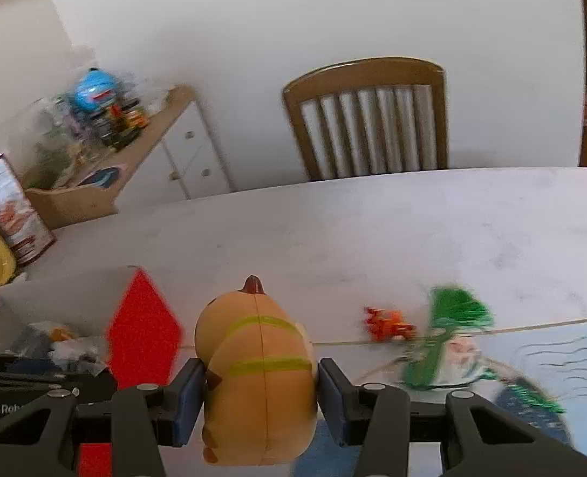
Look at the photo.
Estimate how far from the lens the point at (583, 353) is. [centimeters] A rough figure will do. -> about 30 centimeters
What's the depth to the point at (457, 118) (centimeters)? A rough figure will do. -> about 116 centimeters
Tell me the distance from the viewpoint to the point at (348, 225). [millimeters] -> about 532 millimeters
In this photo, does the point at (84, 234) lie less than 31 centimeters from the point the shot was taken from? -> no
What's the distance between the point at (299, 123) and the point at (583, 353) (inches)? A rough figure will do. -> about 37 inches
